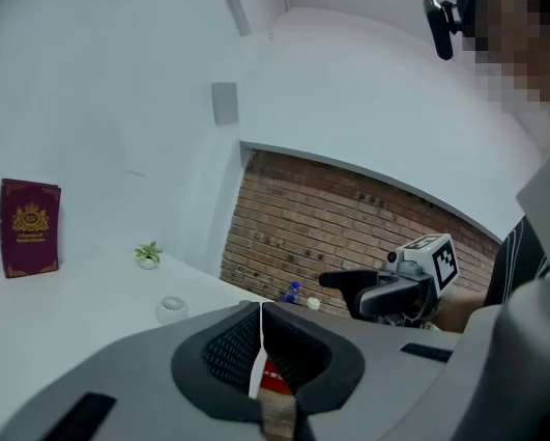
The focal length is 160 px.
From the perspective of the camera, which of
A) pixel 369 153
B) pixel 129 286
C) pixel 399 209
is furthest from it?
pixel 399 209

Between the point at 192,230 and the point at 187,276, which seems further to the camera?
the point at 192,230

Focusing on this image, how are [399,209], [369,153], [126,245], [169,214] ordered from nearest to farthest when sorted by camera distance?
1. [126,245]
2. [169,214]
3. [369,153]
4. [399,209]

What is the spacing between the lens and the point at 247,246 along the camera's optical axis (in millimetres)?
924

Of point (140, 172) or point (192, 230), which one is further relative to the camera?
point (192, 230)

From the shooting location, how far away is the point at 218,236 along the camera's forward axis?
84.5 cm

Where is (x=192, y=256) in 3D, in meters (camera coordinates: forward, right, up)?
(0.761, -0.447, -0.196)

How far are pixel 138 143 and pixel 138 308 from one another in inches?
20.29

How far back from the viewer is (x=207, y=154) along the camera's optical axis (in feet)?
2.507

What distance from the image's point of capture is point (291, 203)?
2.968 ft

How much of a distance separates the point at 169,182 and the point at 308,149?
2.223 feet

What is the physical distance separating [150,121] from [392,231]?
1.278 meters

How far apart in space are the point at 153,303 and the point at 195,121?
0.757m

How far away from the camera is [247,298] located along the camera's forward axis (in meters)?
0.491

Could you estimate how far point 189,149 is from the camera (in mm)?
641

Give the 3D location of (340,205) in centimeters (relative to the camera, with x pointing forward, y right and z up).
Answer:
(87.1, 37.4, 8.4)

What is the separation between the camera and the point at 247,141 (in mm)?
795

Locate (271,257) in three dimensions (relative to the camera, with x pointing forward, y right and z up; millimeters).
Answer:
(903, -17, -220)

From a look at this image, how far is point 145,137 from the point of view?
16.11 inches

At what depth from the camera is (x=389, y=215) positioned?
83.4cm

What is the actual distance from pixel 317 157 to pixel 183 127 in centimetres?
66.0

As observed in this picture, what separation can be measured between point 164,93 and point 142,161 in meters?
0.272

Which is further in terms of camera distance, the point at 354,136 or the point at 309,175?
the point at 309,175
